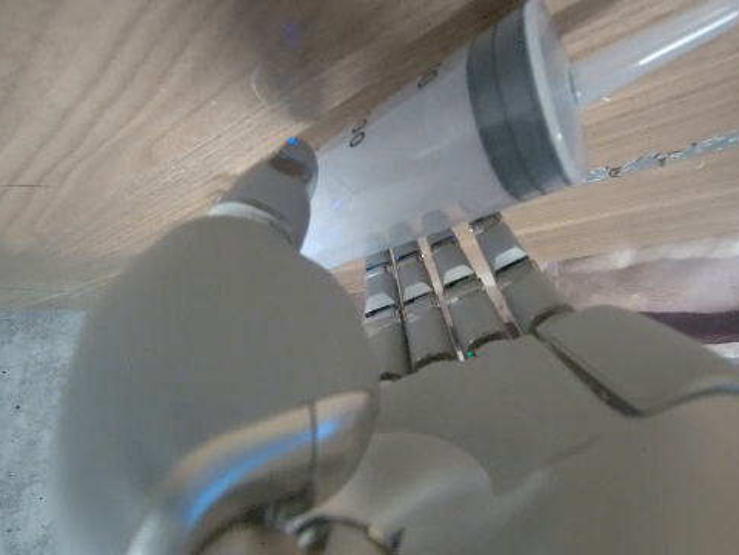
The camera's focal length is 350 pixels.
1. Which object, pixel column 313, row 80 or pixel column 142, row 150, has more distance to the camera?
Pixel column 142, row 150.
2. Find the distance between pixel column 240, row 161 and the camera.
0.184m.
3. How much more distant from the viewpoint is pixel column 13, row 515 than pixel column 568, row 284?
0.208m.
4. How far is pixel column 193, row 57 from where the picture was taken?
0.120m.
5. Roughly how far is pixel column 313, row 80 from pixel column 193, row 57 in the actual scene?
0.038m.
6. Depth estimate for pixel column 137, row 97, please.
0.139m.
